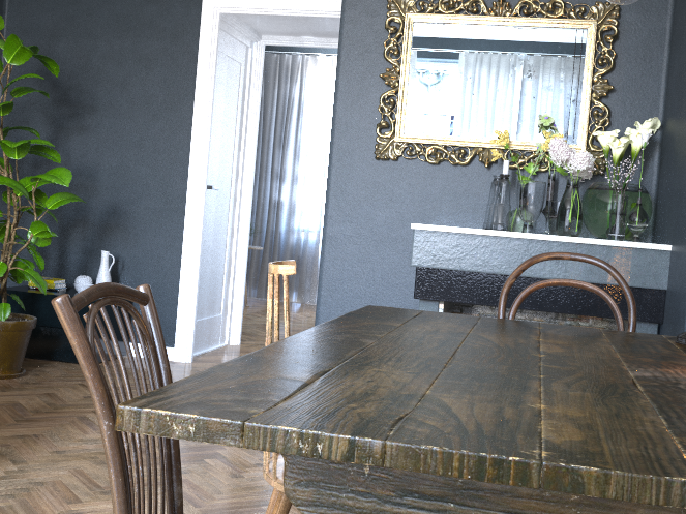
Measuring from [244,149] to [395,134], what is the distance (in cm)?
249

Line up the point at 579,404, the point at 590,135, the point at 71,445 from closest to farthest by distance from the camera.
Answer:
the point at 579,404
the point at 71,445
the point at 590,135

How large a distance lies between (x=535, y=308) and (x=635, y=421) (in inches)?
94.5

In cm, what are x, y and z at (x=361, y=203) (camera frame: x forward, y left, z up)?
(432, -9, 25)

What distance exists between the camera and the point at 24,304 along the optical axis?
211 inches

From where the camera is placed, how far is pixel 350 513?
1.18 metres

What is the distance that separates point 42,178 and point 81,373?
108 cm

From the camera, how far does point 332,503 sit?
3.90 ft

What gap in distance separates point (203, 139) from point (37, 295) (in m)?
1.35

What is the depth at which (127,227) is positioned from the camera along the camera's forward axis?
5797mm

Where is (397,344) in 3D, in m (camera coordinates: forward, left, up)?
(1.80, -0.11, -0.17)

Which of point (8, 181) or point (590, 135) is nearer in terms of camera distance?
point (590, 135)

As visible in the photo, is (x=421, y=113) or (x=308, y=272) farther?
(x=308, y=272)

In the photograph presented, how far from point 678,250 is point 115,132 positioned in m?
3.73

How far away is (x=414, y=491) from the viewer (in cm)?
117

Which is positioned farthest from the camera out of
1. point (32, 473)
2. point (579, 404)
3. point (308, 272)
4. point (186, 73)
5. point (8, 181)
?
point (308, 272)

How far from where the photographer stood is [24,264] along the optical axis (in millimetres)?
4953

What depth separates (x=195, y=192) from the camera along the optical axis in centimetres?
566

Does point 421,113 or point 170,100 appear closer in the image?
point 421,113

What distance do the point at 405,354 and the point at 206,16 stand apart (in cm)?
439

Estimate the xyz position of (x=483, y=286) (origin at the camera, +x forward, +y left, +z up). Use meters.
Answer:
(3.63, -0.56, -0.12)

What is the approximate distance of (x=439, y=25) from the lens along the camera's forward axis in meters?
4.21

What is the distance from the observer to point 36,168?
19.4ft
